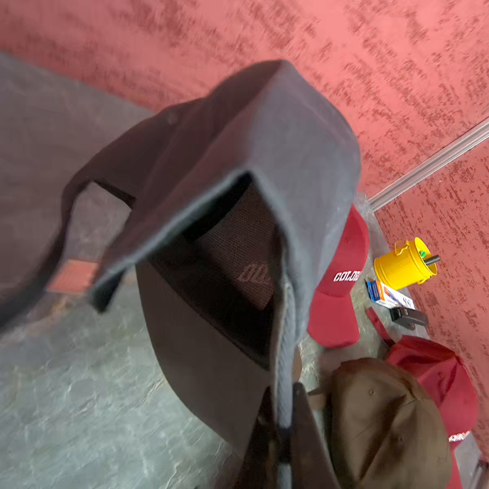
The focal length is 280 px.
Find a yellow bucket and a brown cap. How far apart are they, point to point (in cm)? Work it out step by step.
Yellow bucket: at (402, 269), depth ~ 66.1 cm
Brown cap: at (388, 433), depth ~ 34.2 cm
Difference across the image ~ 22.5 cm
Depth difference = 66.1 - 34.2 = 31.9 cm
Distance = sqrt(difference across the image**2 + depth difference**2) = sqrt(22.5**2 + 31.9**2) = 39.0 cm
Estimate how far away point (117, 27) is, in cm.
32.7
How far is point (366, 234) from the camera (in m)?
0.471
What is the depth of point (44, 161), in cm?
27.7
